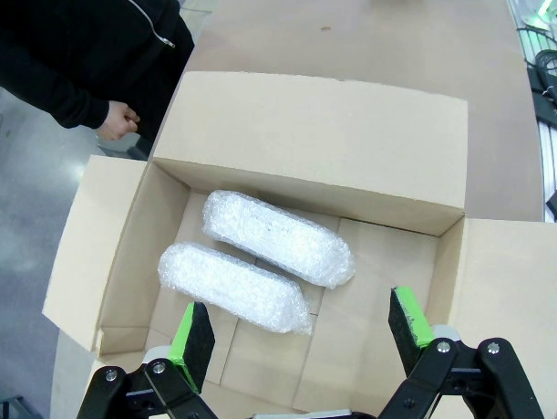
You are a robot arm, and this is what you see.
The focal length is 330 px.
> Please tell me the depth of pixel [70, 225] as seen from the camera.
37.4 centimetres
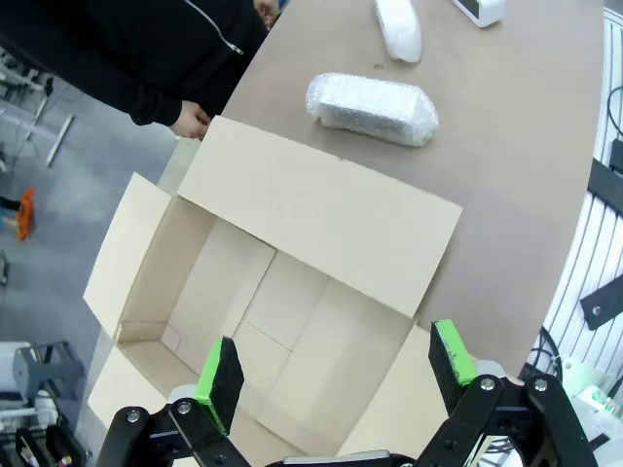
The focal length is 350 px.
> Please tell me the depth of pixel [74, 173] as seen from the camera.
218.5 centimetres
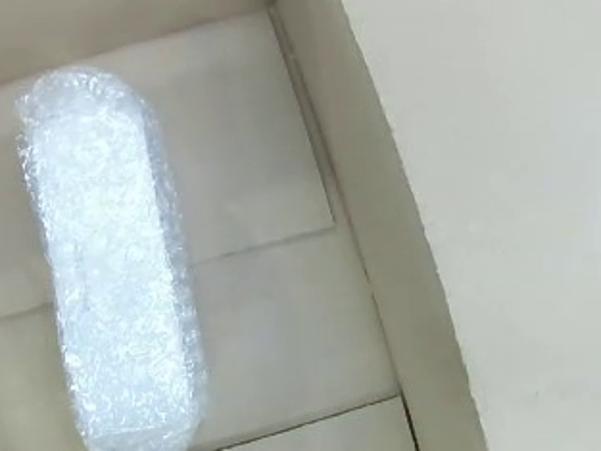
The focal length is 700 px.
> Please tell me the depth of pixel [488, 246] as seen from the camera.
25.2 centimetres
